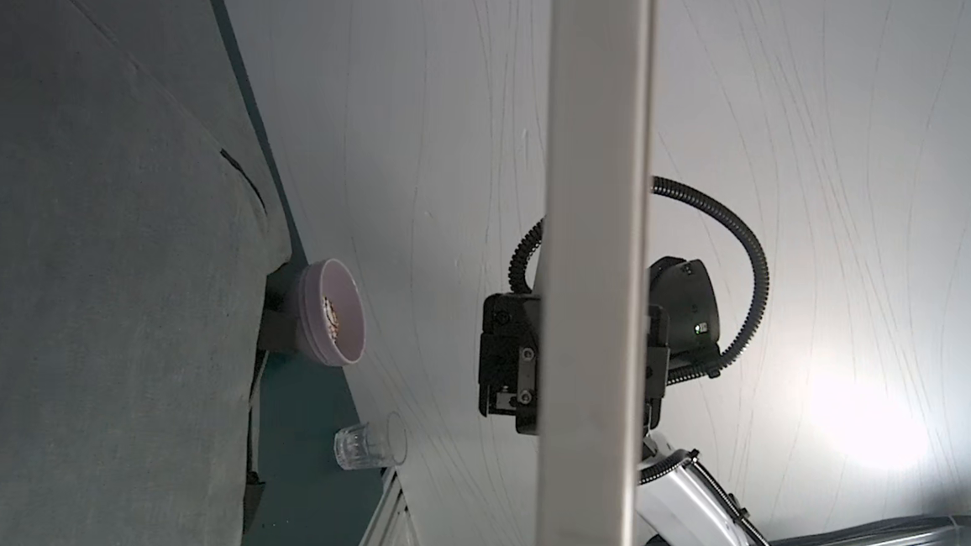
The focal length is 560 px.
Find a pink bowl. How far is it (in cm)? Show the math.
Pixel: (327, 289)
Edge pixels: (325, 259), (333, 366)
Apparent span = √((333 − 325)² + (366 − 259)²) = 107 px
True span ≈ 11.2 cm
Depth = focal length × true span / apparent span = 560 × 11.2 / 107 = 58.6 cm
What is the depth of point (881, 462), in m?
0.914
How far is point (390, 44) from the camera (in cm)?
68.6
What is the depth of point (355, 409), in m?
0.766
